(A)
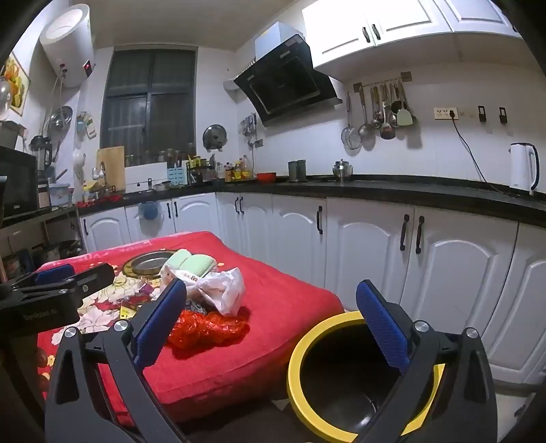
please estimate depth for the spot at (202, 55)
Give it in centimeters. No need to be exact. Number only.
198

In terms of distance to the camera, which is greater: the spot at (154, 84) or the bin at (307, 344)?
spot at (154, 84)

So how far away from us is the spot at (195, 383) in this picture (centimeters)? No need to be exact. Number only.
19

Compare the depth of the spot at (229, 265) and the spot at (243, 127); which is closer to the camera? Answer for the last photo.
spot at (229, 265)

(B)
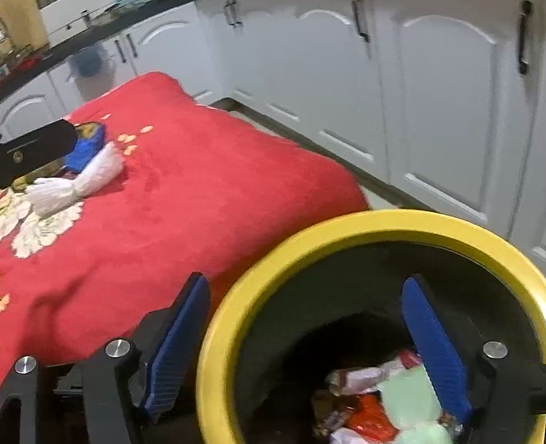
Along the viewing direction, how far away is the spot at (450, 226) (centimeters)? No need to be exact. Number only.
26

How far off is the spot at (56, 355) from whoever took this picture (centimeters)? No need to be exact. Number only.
22

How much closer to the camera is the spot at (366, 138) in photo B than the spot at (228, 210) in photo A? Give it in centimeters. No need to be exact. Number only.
75

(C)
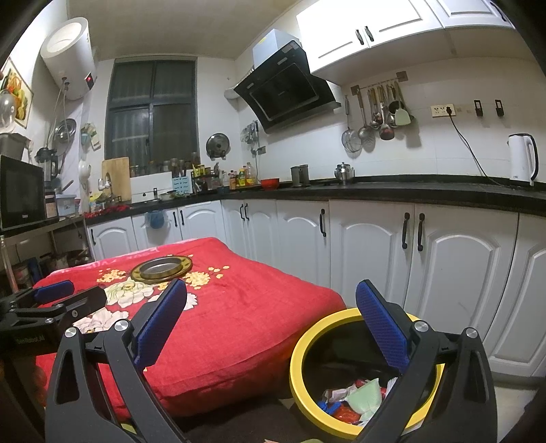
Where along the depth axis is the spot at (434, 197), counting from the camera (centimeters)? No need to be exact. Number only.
50

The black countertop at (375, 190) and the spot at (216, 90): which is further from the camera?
spot at (216, 90)

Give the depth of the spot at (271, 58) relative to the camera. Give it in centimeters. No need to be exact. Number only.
119

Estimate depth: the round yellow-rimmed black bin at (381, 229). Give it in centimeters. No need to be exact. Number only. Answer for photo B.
28

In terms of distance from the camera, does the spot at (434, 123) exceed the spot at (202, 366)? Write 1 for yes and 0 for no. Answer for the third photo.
1

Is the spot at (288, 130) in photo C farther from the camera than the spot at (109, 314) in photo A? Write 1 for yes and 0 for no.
1

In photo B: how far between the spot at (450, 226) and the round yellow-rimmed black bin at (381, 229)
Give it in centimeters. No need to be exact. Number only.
6

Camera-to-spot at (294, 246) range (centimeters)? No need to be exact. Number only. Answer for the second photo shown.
29

